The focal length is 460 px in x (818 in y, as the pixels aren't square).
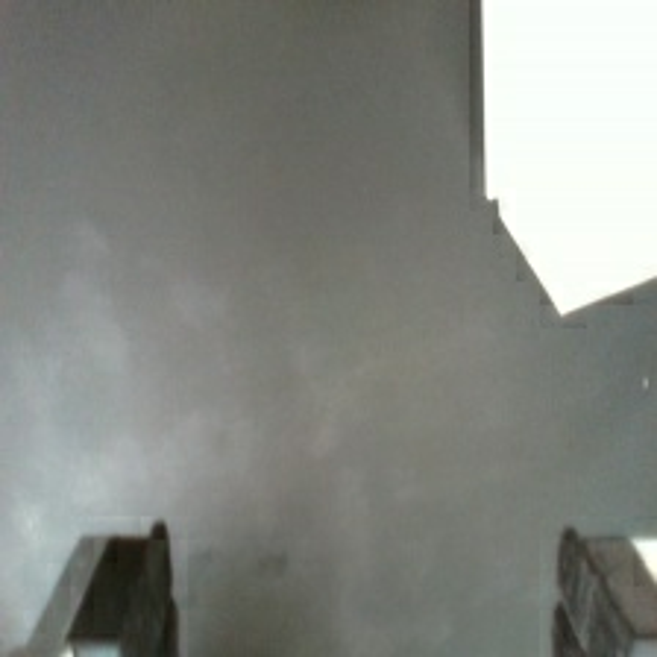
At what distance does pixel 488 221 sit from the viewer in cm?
14.6

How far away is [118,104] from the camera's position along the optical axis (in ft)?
0.409

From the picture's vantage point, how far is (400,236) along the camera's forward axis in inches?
5.69

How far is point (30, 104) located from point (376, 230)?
97mm

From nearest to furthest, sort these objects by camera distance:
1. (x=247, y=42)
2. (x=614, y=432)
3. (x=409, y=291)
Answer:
(x=247, y=42) < (x=409, y=291) < (x=614, y=432)

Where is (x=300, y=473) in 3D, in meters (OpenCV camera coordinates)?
(-0.012, 0.030, 0.166)

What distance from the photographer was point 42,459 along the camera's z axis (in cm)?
15.3

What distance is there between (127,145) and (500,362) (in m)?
0.125

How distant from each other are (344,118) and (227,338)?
54 millimetres

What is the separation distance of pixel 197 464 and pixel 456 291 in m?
0.094

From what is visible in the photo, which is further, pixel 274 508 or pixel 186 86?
pixel 274 508

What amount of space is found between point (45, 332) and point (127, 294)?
0.085ft

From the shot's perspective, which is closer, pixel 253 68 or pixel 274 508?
pixel 253 68

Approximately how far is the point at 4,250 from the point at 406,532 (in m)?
0.143

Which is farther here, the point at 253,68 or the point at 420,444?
the point at 420,444

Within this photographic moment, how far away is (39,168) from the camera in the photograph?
5.00 inches

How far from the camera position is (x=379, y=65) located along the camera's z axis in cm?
12.9

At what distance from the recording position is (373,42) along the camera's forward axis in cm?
12.8

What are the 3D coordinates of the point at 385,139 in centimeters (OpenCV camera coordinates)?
(1.5, -3.0, 13.5)

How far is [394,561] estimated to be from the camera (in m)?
0.184

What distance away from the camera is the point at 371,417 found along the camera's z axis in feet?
0.535

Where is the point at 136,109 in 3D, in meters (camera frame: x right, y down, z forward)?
(-0.053, -0.032, 0.126)

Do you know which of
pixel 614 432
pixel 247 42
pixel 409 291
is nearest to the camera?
pixel 247 42
